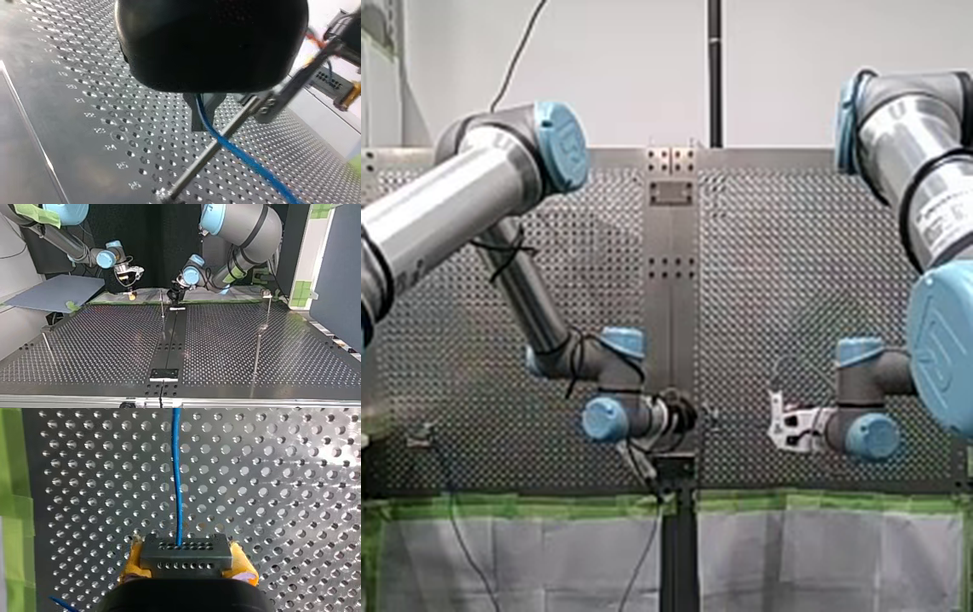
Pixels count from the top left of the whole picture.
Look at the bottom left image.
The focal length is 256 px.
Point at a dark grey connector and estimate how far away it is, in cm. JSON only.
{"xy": [185, 554], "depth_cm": 11.5}
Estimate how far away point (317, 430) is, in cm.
23.6
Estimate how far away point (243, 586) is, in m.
0.084
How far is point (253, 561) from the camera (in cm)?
27.4
